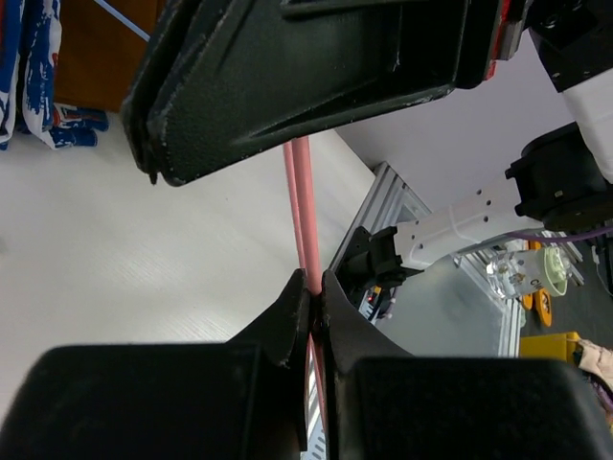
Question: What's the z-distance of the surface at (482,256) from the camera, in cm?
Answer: About 103.3 cm.

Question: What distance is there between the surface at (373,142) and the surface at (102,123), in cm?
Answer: About 55.6 cm.

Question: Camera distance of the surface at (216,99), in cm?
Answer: About 6.2 cm.

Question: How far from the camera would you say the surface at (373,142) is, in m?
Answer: About 0.846 m.

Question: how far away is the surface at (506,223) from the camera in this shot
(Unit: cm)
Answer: About 42.6 cm.

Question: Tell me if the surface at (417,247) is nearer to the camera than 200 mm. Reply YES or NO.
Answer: NO.

